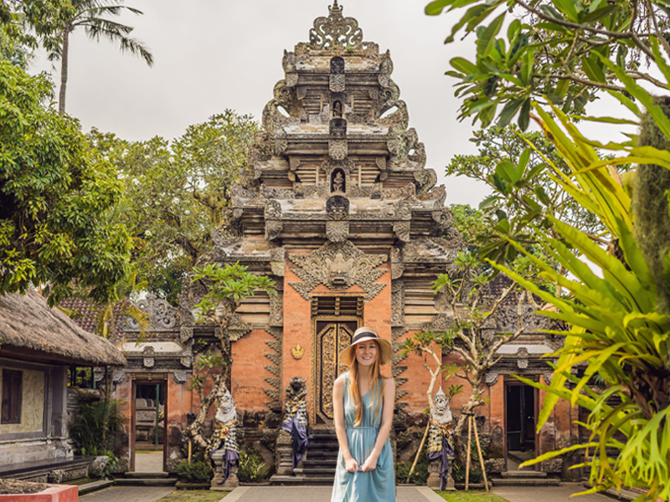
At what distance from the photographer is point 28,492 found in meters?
8.07

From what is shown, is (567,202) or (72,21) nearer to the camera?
(567,202)

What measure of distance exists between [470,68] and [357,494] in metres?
2.51

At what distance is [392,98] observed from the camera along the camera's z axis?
17229 mm

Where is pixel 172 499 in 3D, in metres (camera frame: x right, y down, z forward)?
(-2.91, 4.44, 12.65)

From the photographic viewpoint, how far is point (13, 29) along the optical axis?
8345 millimetres

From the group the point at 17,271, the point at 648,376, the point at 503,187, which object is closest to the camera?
the point at 648,376

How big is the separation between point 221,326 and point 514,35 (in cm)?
1202

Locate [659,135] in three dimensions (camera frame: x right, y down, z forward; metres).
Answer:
(1.19, -0.42, 2.56)

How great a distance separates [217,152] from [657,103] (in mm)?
21625

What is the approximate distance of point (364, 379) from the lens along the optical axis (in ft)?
13.9

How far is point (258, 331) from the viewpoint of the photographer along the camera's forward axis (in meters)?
15.3

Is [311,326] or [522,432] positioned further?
[522,432]

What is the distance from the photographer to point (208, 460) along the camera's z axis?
14.0 m

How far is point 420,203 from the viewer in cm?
1597

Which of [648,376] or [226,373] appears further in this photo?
[226,373]

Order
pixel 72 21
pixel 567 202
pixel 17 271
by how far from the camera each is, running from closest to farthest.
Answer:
1. pixel 17 271
2. pixel 567 202
3. pixel 72 21

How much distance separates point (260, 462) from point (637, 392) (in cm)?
1248

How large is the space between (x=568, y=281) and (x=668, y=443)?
0.65 meters

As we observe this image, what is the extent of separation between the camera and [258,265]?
15.6 meters

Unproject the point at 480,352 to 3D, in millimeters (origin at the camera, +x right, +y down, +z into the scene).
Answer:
(2913, 2040, 14094)

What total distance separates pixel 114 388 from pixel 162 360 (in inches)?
49.2

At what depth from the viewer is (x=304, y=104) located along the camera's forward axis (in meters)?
17.1
